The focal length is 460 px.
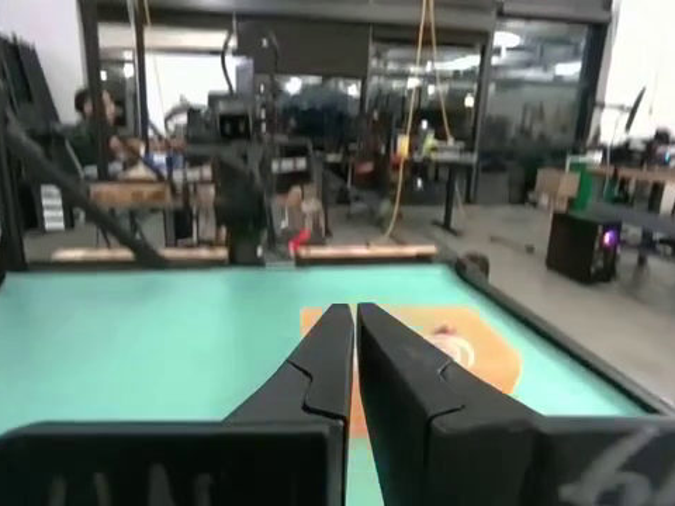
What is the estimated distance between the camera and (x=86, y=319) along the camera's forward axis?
2.135 ft

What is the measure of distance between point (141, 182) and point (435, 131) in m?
3.71

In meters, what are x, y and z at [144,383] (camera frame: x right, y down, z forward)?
(-0.213, 0.143, 0.499)

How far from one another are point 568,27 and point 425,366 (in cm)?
634.2

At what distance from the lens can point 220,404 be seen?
1.522 feet

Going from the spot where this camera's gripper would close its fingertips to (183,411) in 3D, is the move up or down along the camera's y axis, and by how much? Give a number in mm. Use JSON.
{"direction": "down", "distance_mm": 138}

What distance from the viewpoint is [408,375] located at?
7.0cm

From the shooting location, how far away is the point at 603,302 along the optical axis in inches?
134.16

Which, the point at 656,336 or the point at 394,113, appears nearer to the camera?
the point at 656,336

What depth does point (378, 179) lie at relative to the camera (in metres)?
5.32

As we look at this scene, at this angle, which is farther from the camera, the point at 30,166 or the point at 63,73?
the point at 63,73

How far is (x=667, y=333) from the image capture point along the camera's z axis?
2.97 m

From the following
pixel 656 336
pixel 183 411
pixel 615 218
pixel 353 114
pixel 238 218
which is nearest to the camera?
pixel 183 411

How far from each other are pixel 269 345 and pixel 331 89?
477.9cm

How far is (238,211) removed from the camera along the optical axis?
30.44 inches

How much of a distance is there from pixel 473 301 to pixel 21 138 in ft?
2.71

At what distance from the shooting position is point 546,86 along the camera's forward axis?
542.5 cm

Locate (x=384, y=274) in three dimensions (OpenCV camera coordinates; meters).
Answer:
(0.087, 0.041, 0.868)

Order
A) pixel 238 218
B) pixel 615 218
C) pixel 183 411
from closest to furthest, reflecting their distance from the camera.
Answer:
pixel 183 411 < pixel 238 218 < pixel 615 218

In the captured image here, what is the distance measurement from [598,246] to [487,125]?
7.579ft

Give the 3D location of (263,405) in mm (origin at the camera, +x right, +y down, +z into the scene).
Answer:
(-10, 21, 63)

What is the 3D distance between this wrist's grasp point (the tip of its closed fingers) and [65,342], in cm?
60.3

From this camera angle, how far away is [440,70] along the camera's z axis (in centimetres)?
521.1

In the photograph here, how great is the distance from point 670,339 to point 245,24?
14.956 ft

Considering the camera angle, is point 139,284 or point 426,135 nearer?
point 139,284

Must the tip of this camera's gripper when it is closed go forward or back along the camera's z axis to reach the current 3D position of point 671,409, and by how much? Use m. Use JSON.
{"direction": "forward", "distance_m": 0.357}

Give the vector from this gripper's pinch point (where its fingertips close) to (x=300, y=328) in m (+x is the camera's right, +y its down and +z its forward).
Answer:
(-0.060, 0.086, 0.535)
